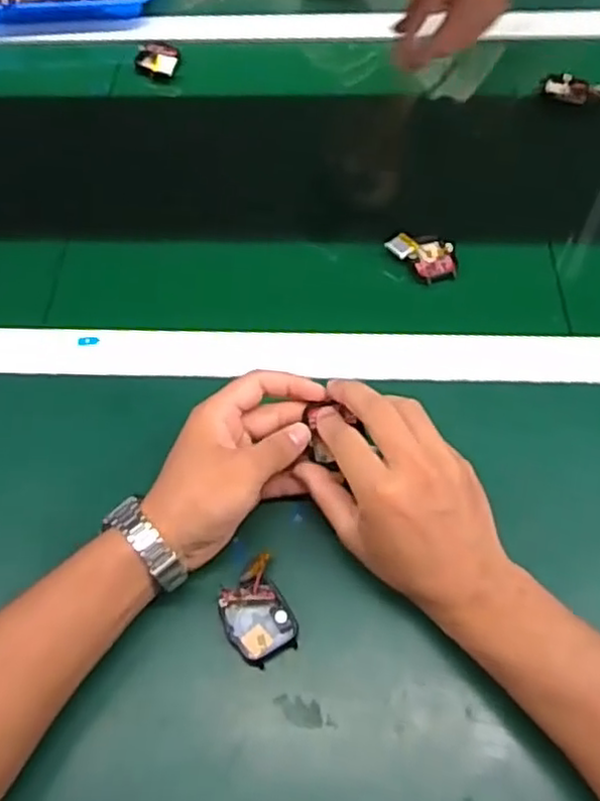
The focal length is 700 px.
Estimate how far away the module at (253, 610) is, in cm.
41.8
